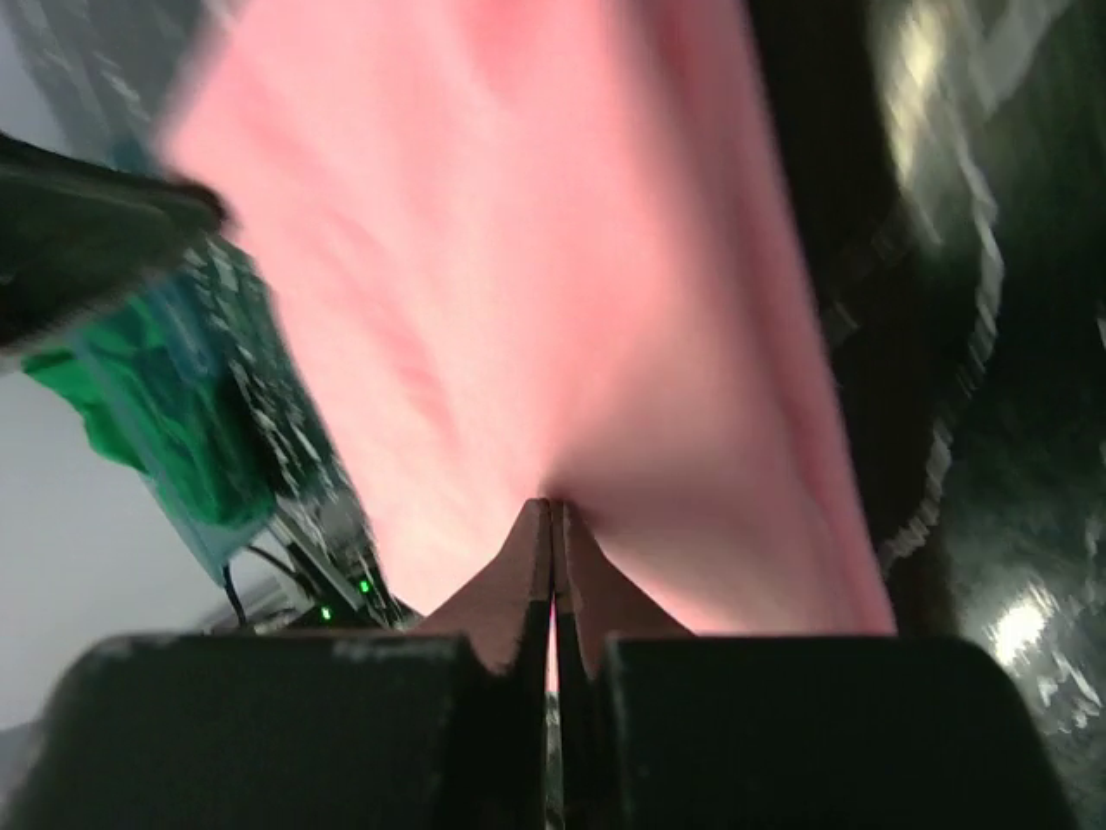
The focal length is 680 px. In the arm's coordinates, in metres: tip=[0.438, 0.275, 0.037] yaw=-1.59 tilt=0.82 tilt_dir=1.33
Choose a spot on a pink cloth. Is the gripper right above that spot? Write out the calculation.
Pink cloth: pixel (508, 206)
Where the gripper would land: (580, 489)
Offset right in the picture ≈ -0.021 m
Offset up in the picture ≈ 0.060 m
Picture right, in the arm's axes = (cos(yaw), sin(yaw)) = (cos(-1.59), sin(-1.59)) = (-0.019, -1.000)
Picture up, in the arm's axes = (-sin(yaw), cos(yaw)) = (1.000, -0.019)
Move = offset right × picture right + offset up × picture up = -0.021 × (-0.019, -1.000) + 0.060 × (1.000, -0.019) = (0.060, 0.020) m
Goal = tip + move = (0.438, 0.275) + (0.060, 0.020) = (0.498, 0.295) m
Length of the move = √(0.060² + 0.020²) = 0.063 m
Lined up (within 0.02 m)? 0.063 ≥ 0.02, so no
